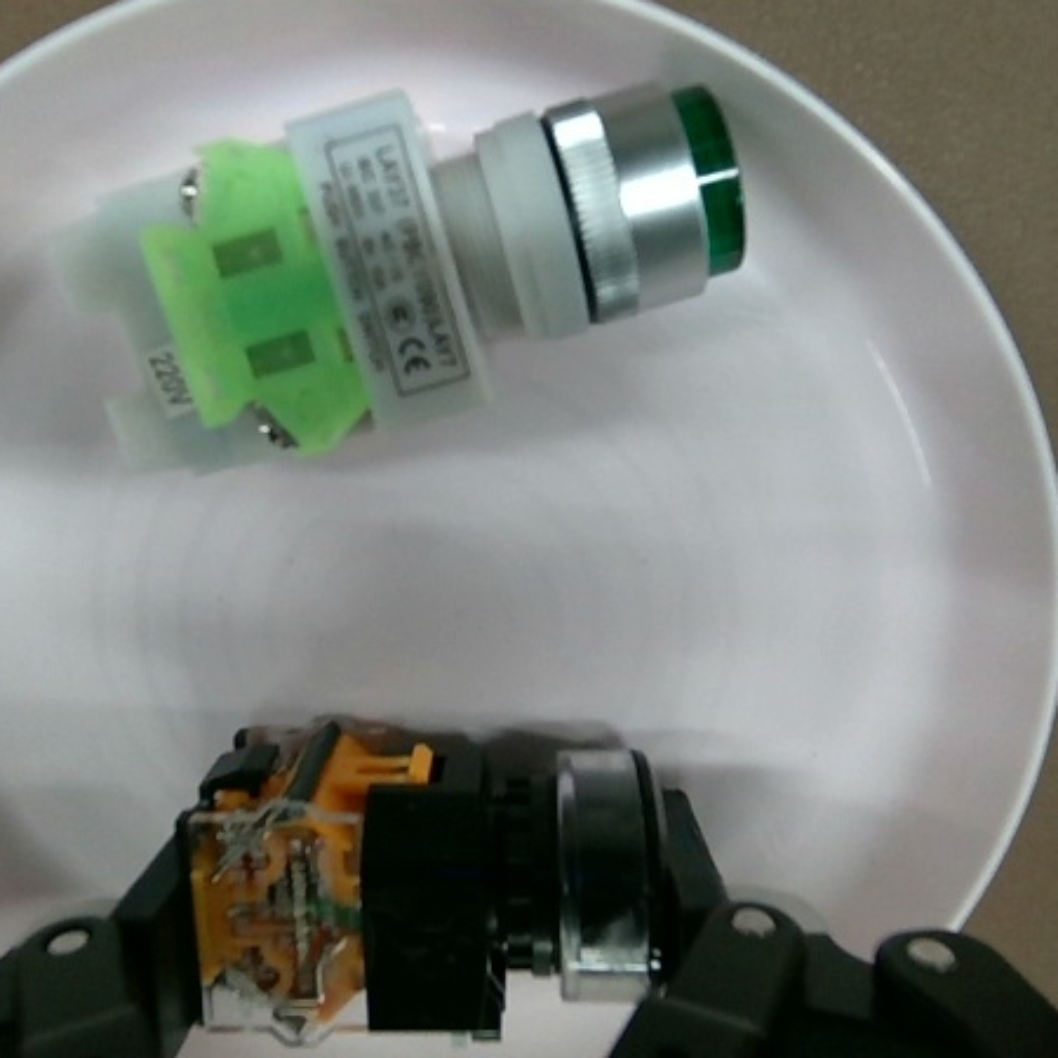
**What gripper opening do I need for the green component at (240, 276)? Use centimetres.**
The green component at (240, 276) measures 2.0 centimetres across.

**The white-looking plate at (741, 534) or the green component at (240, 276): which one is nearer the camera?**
Measured from the camera, the closer of the white-looking plate at (741, 534) and the green component at (240, 276) is the green component.

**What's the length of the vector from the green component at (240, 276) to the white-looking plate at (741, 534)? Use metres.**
As the crow flies, the green component at (240, 276) to the white-looking plate at (741, 534) is 0.082 metres.

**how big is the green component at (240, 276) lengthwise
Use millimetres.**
The longest measurement of the green component at (240, 276) is around 33 millimetres.

